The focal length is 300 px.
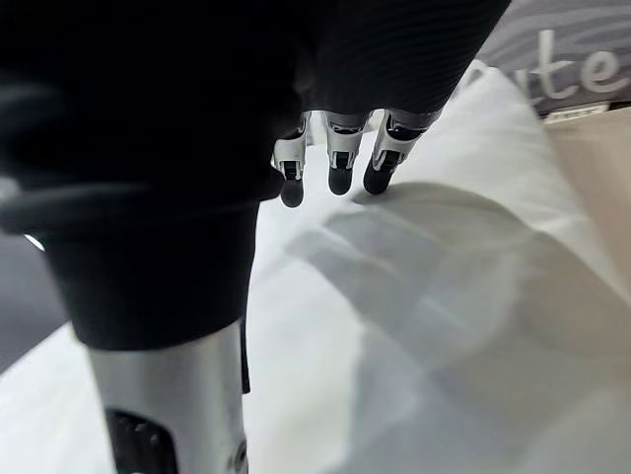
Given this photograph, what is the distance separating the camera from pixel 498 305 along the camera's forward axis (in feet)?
0.476

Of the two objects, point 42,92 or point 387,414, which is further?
point 387,414

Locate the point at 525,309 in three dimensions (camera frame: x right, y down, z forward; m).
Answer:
(0.103, 0.028, 0.142)

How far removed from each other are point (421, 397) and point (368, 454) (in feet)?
0.111

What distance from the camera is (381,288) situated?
0.164 m

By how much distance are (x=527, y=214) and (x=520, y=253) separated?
26 mm

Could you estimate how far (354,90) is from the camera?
0.267 ft

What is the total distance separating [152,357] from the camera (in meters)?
0.045

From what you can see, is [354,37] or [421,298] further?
[421,298]

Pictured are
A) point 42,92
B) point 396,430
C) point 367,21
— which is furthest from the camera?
point 396,430

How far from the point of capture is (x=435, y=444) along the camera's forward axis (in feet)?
0.411

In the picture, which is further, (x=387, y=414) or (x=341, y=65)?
(x=387, y=414)

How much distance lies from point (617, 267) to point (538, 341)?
0.213ft

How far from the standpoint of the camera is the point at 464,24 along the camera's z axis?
0.064 meters

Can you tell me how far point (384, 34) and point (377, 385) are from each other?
0.137 metres

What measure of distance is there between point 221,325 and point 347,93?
2.73 inches

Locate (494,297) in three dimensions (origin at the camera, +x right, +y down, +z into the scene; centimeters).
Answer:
(9.2, 2.4, 14.8)

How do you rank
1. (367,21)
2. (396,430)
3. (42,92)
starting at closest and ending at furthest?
(42,92), (367,21), (396,430)

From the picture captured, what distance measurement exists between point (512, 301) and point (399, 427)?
0.080 m

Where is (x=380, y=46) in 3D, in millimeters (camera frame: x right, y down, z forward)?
(16, -46, 67)

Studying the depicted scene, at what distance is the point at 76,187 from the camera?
0.036m

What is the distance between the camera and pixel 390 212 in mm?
184

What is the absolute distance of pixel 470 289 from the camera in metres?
0.154
